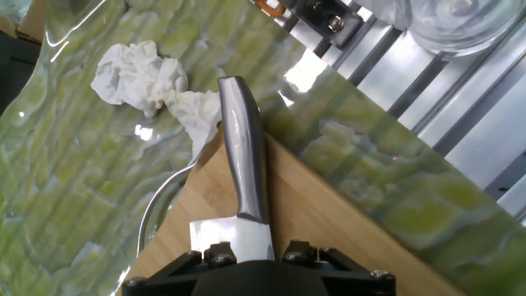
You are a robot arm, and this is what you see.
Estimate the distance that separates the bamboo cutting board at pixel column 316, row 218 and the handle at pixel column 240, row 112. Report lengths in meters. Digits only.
0.099

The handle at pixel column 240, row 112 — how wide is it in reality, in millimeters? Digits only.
30

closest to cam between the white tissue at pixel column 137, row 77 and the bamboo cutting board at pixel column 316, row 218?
bamboo cutting board

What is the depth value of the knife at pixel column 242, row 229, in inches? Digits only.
11.1

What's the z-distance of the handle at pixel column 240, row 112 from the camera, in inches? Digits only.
11.4

